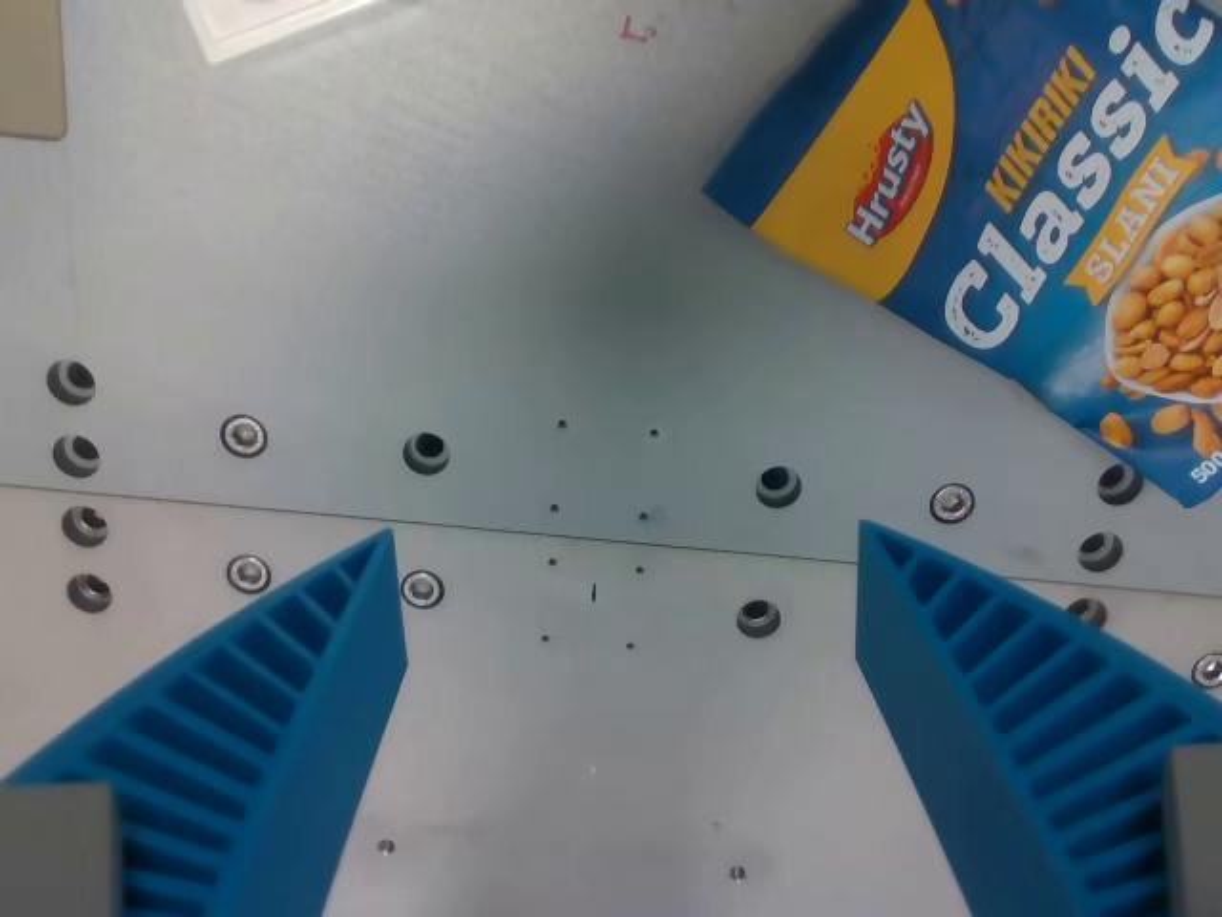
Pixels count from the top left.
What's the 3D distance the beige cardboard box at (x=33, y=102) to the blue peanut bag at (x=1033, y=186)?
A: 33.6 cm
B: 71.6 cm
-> A
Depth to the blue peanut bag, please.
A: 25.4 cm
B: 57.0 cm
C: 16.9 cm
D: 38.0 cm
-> D
